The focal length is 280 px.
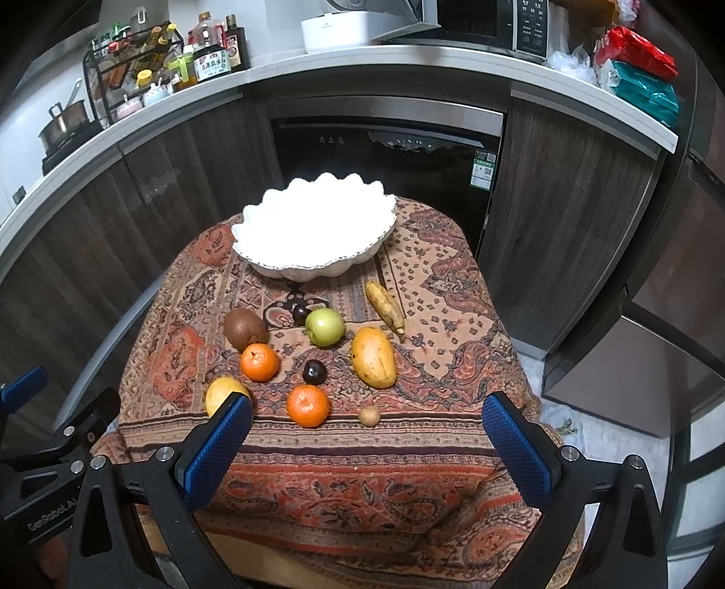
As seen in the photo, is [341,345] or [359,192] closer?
[341,345]

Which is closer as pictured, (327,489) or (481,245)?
(327,489)

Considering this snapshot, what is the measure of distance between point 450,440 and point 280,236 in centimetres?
43.9

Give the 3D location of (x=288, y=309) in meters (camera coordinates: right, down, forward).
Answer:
(-0.114, -0.003, 0.400)

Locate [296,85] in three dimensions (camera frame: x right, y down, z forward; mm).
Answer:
(-167, -542, 492)

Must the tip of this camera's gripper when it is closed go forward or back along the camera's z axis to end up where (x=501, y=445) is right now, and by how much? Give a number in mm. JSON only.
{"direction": "back", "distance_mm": 42}

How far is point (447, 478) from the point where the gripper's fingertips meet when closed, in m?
0.190

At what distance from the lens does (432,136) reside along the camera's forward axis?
18.77 inches

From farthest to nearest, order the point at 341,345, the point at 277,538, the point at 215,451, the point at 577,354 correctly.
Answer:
the point at 577,354 → the point at 341,345 → the point at 277,538 → the point at 215,451

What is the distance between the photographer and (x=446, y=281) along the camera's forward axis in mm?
412

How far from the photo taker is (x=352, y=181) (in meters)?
0.513

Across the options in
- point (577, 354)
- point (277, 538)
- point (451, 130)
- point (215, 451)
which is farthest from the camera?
point (577, 354)

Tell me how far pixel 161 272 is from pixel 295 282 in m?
0.418

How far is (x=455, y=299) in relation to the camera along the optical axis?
389 mm

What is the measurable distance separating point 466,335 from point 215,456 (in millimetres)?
330

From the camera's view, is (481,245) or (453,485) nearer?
(453,485)

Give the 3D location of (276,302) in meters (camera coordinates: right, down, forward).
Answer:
(-0.136, -0.015, 0.409)

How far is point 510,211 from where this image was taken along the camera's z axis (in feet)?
1.688

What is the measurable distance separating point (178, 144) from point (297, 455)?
26.33 inches

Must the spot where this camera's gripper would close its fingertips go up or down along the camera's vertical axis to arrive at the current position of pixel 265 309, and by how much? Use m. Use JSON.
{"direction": "up", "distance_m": 0.040}

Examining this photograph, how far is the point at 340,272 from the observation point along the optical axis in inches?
15.45

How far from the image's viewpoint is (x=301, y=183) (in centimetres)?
52.3

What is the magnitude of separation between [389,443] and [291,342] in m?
0.183

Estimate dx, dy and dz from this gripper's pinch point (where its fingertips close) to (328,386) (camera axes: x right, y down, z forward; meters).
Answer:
(-0.046, 0.051, 0.190)

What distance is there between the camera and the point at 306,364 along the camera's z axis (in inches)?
12.62

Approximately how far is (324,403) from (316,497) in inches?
4.07

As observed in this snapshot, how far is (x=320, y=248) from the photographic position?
0.474 metres
